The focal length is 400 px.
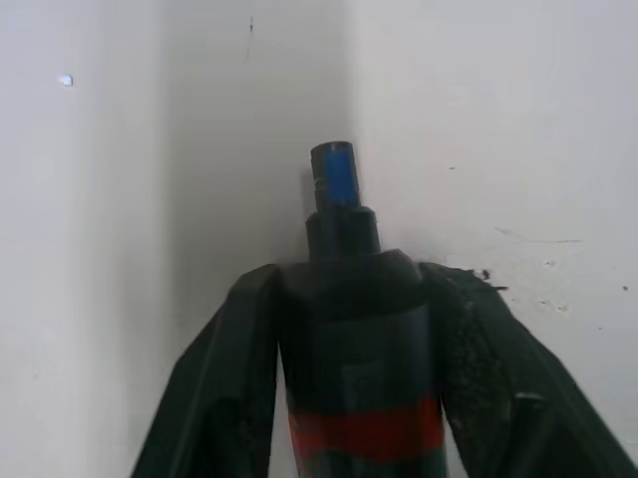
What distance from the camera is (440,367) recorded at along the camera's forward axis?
0.082m

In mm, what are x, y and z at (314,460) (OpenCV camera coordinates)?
(0, 46, 80)

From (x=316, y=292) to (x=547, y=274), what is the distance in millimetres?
66

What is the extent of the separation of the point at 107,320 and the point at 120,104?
59 mm

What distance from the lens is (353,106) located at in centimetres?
10.5

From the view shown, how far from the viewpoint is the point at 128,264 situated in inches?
4.16

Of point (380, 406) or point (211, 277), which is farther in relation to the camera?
point (211, 277)

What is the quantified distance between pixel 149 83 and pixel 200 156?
0.025m

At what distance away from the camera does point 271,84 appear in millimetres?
106

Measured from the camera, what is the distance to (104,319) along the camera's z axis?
105 millimetres

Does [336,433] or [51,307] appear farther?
[51,307]

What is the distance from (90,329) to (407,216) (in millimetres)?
90

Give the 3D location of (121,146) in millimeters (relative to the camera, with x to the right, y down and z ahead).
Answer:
(-53, -26, 106)

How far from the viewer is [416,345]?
3.08 inches

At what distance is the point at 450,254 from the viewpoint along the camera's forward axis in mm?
102

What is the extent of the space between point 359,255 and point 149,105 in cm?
7.1

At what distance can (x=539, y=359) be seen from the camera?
6.3 centimetres

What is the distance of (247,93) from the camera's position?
0.106 m

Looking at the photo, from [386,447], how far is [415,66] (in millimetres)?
94

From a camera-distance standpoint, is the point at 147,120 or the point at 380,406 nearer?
the point at 380,406

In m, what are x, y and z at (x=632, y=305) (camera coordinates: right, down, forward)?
(0.086, 0.018, 0.105)
